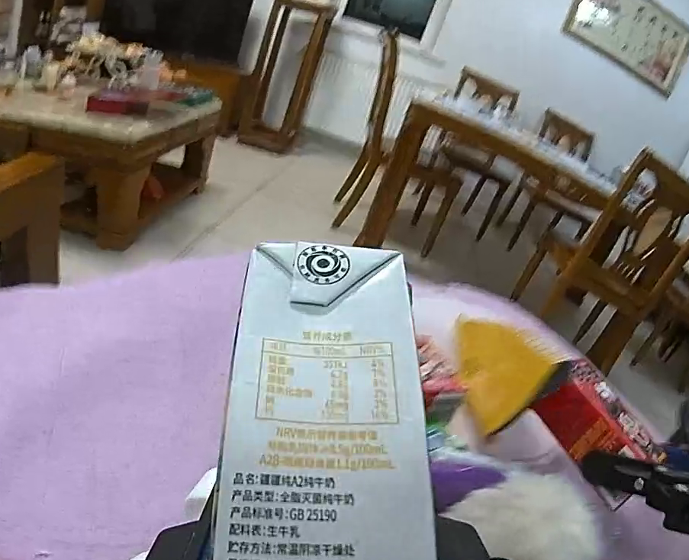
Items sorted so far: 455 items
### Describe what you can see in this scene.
The view is of a home interior with wooden furniture, including a dining table with chairs and a low table near a television. In the foreground, a carton with Chinese text stands up in front of a surface covered in pale purple cloth. A few colourful items, including a yellow one and a red box, lie on the cloth.

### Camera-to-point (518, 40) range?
3.08 m

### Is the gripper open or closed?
Partly open, around the carton

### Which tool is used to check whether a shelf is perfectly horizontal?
A spirit level

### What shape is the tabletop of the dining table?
The dining tabletop is a long rectangle.

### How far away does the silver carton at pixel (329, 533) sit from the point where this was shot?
0.08 m

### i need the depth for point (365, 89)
3.43 m

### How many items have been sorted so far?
455 items

